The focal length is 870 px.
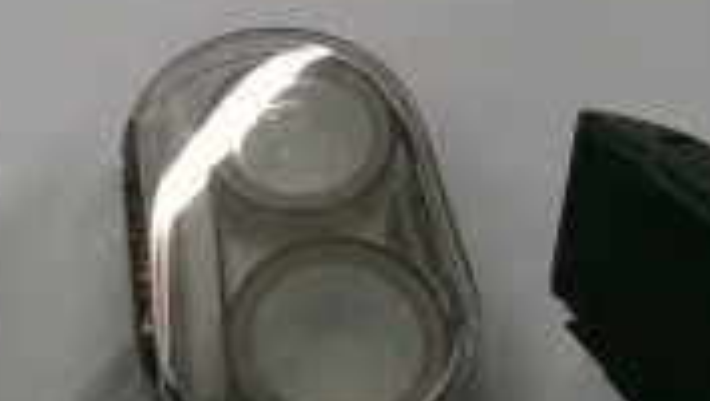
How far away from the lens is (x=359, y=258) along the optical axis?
0.109 meters

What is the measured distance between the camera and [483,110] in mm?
143

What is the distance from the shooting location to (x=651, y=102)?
0.145 metres

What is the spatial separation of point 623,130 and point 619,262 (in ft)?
0.045

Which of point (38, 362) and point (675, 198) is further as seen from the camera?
point (38, 362)

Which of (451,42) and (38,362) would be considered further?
(451,42)

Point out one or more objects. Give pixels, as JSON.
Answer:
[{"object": "clear oval case", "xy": [302, 266]}]

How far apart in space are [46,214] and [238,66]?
0.038 metres

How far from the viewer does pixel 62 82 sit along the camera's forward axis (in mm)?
142

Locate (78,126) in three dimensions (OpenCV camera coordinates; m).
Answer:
(-0.045, -0.012, 0.137)

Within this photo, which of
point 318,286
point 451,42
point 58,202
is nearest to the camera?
point 318,286

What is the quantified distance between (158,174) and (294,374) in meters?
0.032

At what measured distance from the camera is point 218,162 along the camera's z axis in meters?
0.114

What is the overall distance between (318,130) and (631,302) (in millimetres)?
46

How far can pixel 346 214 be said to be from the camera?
0.371ft

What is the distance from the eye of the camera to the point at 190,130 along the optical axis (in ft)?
0.380

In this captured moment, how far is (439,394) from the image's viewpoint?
10.2cm

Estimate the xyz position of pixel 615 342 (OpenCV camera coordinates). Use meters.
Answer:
(0.026, 0.015, 0.096)
